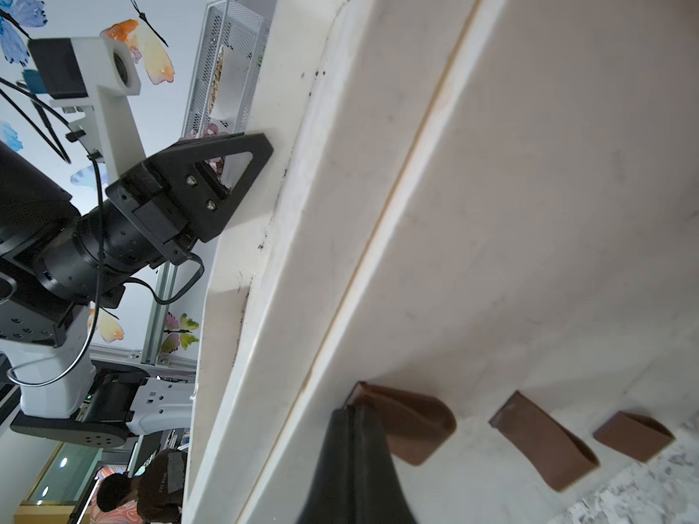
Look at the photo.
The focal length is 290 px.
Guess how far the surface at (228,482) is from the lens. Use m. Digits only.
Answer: 0.12
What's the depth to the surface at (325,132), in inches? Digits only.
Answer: 2
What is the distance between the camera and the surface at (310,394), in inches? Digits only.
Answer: 4
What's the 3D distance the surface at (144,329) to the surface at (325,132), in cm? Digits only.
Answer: 82
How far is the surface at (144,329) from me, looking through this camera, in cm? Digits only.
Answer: 70
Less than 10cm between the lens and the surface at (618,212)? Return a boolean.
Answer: true
